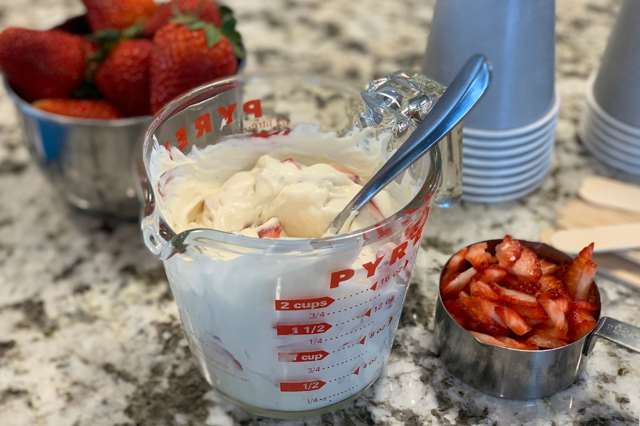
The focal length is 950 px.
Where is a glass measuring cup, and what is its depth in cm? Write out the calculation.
Pixel: (290, 285)
Opposite edges: (287, 415), (295, 78)
Size in the image = sqrt((295 - 287)^2 + (415 - 78)^2) = 337 px
Actual size: about 13.6 cm
Depth = focal length * actual size / size in the image = 950 * 13.6 / 337 = 38.3 cm
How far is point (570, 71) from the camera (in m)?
0.63
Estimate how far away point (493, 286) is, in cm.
41.6
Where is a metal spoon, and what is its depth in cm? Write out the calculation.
Pixel: (425, 133)
Opposite edges: (330, 232), (489, 64)
Size in the image = sqrt((489 - 330)^2 + (232 - 64)^2) = 231 px
Actual size: about 9.4 cm
Depth = focal length * actual size / size in the image = 950 * 9.4 / 231 = 38.7 cm
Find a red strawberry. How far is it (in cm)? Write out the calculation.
Pixel: (186, 61)
Opposite edges: (151, 80), (228, 40)
Size in the image = sqrt((228 - 151)^2 + (80 - 40)^2) = 87 px
Actual size: about 4.4 cm
Depth = focal length * actual size / size in the image = 950 * 4.4 / 87 = 48.0 cm
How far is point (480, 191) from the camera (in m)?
0.51
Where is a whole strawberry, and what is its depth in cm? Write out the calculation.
Pixel: (80, 108)
Opposite edges: (33, 103), (121, 113)
Size in the image = sqrt((121 - 33)^2 + (113 - 103)^2) = 89 px
Actual size: about 4.6 cm
Depth = focal length * actual size / size in the image = 950 * 4.6 / 89 = 49.1 cm
